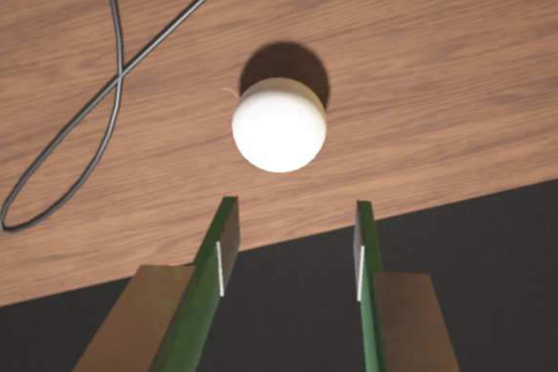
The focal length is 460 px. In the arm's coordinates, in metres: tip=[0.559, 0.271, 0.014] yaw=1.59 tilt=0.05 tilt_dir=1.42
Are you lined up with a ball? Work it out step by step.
Ball: pixel (279, 124)
Spot straight below the gripper: (300, 133)
Gap right in the picture ≈ -0.012 m
Gap up in the picture ≈ 0.006 m
Picture right, in the arm's axes = (cos(yaw), sin(yaw)) = (cos(1.59), sin(1.59)) = (-0.019, 1.000)
Picture up, in the arm's axes = (-sin(yaw), cos(yaw)) = (-1.000, -0.019)
Move = gap right · picture right + gap up · picture up = -0.012 · (-0.019, 1.000) + 0.006 · (-1.000, -0.019) = (-0.006, -0.012) m
Target = tip + move = (0.559, 0.271) + (-0.006, -0.012) = (0.553, 0.259) m
Length of the move = √((-0.006)² + (-0.012)²) = 0.013 m
Lined up (within 0.02 m)? 0.013 < 0.02, so yes
